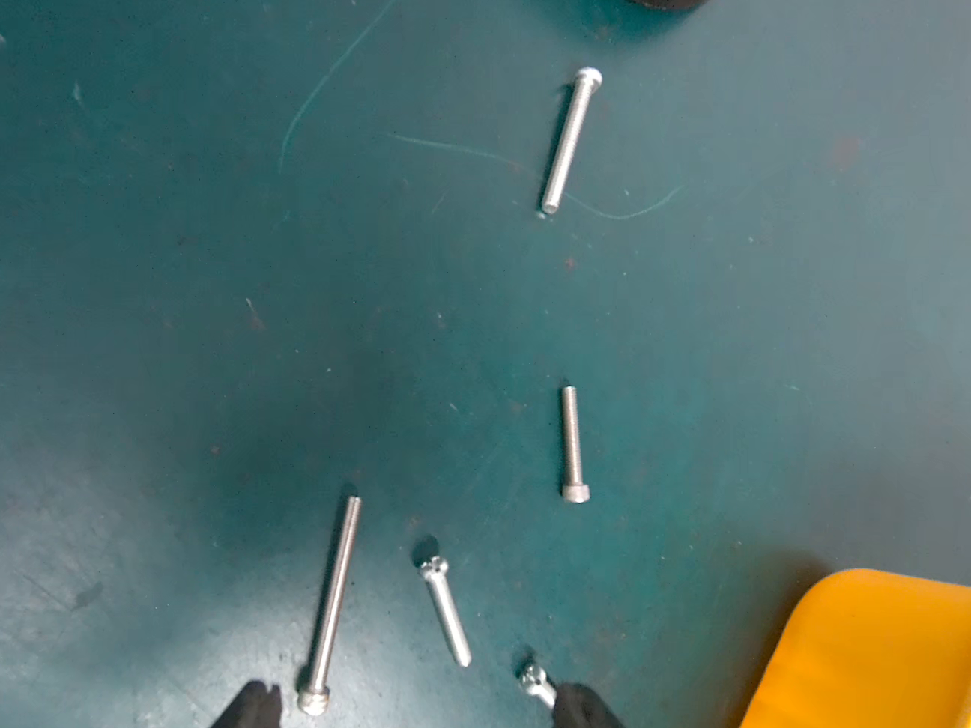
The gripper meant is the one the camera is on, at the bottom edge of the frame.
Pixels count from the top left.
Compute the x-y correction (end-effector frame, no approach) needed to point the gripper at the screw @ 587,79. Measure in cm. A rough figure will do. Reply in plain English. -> The sideways and vertical offset from the gripper's axis to the screw @ 587,79 is 5 cm right and 11 cm up.
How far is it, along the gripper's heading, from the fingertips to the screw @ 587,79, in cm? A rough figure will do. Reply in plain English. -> The forward offset of the screw @ 587,79 from the gripper's fingertips along the gripper's pointing direction is 13 cm.
